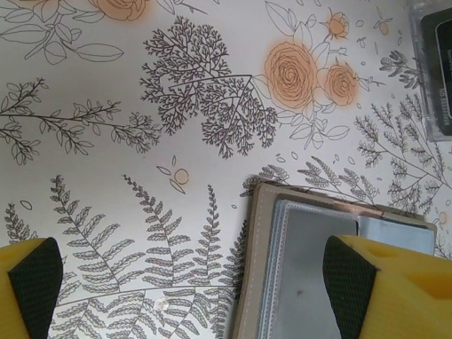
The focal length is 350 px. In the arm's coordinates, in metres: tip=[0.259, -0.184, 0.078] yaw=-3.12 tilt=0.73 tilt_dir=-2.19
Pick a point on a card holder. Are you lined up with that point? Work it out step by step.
Card holder: at (297, 268)
Spot straight below the gripper: (121, 221)
Error right in the image ≈ 0.089 m
Error up in the image ≈ -0.030 m
Image right, in the arm's axes = (cos(yaw), sin(yaw)) = (cos(-3.12), sin(-3.12)) = (-1.000, -0.022)
Image up, in the arm's axes = (-sin(yaw), cos(yaw)) = (0.022, -1.000)
Move = error right * image right + error up * image up = 0.089 * (-1.000, -0.022) + (-0.030) * (0.022, -1.000) = (-0.090, 0.028) m
New position = tip + move = (0.259, -0.184) + (-0.090, 0.028) = (0.169, -0.156) m
Distance to move = sqrt((-0.090)^2 + 0.028^2) = 0.094 m
Lined up (within 0.02 m)? 0.094 >= 0.02, so no
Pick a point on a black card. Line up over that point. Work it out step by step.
Black card: at (441, 64)
Spot straight below the gripper: (121, 221)
Error right in the image ≈ 0.239 m
Error up in the image ≈ 0.095 m
Image right, in the arm's axes = (cos(yaw), sin(yaw)) = (cos(-3.12), sin(-3.12)) = (-1.000, -0.022)
Image up, in the arm's axes = (-sin(yaw), cos(yaw)) = (0.022, -1.000)
Move = error right * image right + error up * image up = 0.239 * (-1.000, -0.022) + 0.095 * (0.022, -1.000) = (-0.237, -0.100) m
New position = tip + move = (0.259, -0.184) + (-0.237, -0.100) = (0.022, -0.284) m
Distance to move = sqrt((-0.237)^2 + (-0.100)^2) = 0.257 m
Already lined up (within 0.02 m)? 0.257 >= 0.02, so no
